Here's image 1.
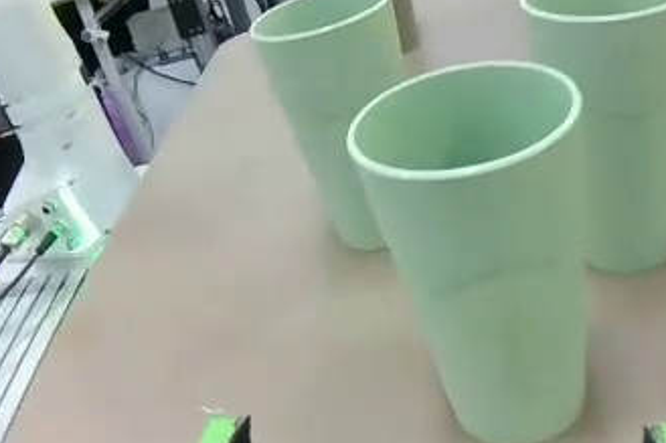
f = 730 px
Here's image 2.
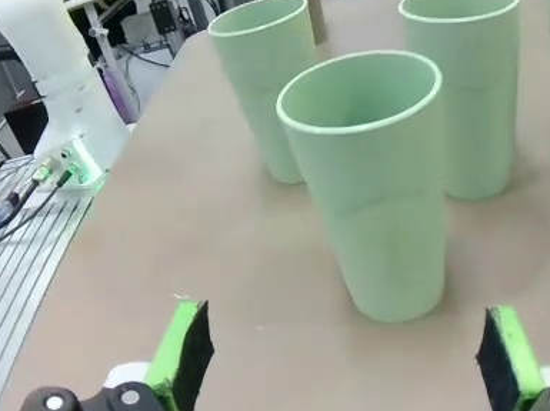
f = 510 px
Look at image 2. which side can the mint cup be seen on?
Right.
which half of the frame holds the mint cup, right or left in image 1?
Right.
